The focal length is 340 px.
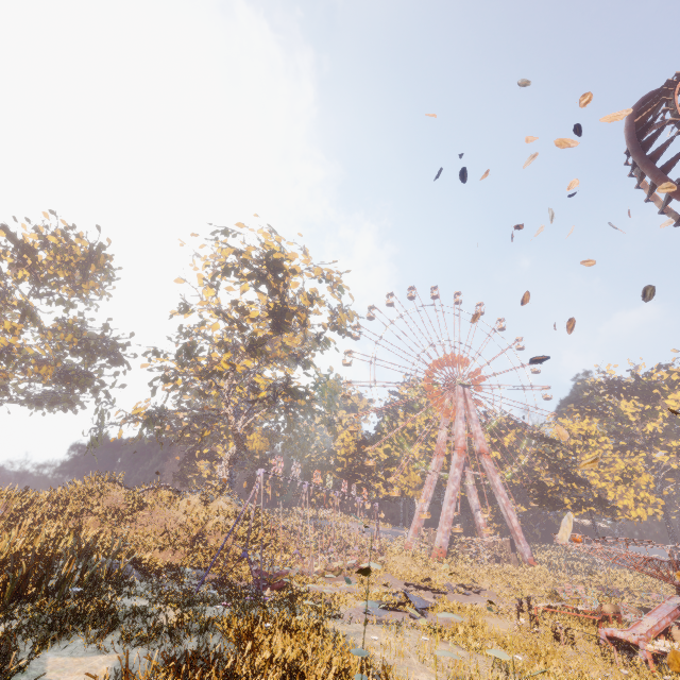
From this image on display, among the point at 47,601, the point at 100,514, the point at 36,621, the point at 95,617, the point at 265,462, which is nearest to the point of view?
the point at 36,621

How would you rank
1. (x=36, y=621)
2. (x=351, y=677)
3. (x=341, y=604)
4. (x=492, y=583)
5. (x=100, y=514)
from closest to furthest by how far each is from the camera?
(x=351, y=677), (x=36, y=621), (x=341, y=604), (x=100, y=514), (x=492, y=583)

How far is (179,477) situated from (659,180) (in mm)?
72280

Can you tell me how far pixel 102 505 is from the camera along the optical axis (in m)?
26.3

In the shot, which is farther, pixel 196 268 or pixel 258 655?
pixel 196 268

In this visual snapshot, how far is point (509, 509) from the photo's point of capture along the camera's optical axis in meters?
50.4

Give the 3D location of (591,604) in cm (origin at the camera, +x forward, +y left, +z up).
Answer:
(1953, -1443, -1517)

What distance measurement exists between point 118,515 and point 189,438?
4289 centimetres

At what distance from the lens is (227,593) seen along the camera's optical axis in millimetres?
16500

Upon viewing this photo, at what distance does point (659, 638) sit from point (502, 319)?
213 feet

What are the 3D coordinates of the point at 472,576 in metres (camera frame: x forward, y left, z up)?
(32.00, -12.45, -22.25)

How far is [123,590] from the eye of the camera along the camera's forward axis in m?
11.4

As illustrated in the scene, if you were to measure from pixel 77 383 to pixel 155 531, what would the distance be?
2400 cm

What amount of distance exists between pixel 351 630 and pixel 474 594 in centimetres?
2101

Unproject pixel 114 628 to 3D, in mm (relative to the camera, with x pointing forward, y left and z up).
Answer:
(7910, 5253, -6711)

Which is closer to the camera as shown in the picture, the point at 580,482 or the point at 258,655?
the point at 258,655

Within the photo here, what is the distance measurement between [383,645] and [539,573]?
47685 millimetres

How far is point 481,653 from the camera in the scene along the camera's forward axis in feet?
33.8

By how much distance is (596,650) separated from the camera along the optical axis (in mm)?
13117

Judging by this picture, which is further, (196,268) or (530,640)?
(196,268)

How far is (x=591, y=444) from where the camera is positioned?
4366cm

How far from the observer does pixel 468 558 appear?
4372cm

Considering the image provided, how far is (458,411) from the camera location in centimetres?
5688
